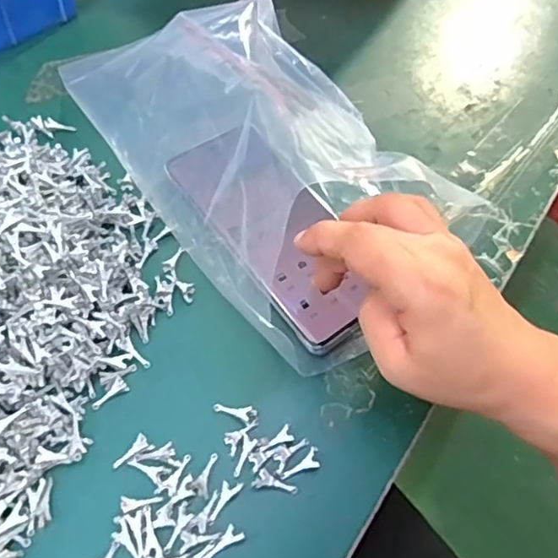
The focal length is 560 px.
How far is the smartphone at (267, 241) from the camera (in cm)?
35.2
